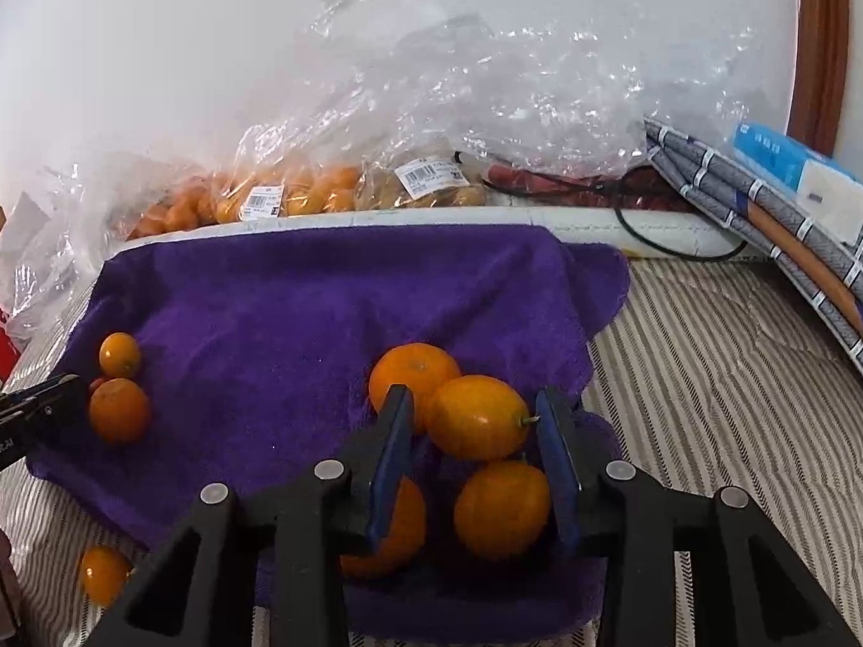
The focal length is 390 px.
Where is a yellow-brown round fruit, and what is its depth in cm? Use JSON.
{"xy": [478, 416], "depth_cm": 12.3}
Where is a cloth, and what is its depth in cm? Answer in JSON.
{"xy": [261, 336], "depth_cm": 21.1}
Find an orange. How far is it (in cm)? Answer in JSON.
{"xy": [503, 504], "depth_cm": 10.8}
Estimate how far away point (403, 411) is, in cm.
10.0
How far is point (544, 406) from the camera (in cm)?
10.5
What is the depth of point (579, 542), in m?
0.063
